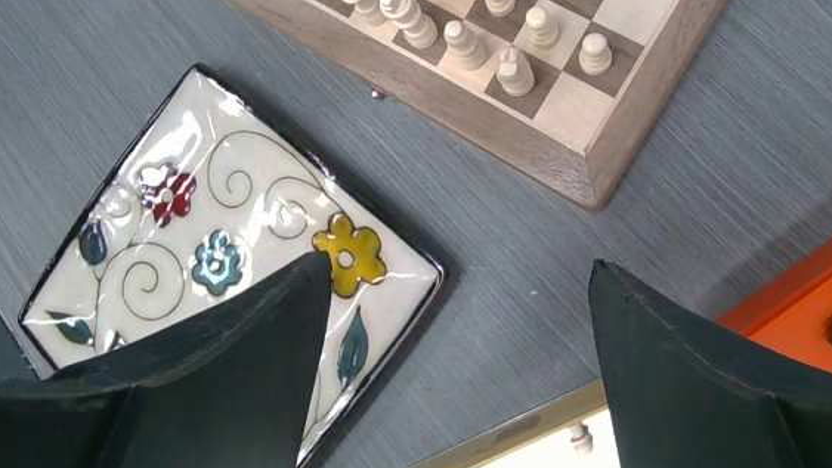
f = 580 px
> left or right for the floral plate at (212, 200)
Left
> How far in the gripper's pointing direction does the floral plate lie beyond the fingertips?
144 mm
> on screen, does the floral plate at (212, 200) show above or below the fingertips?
Above
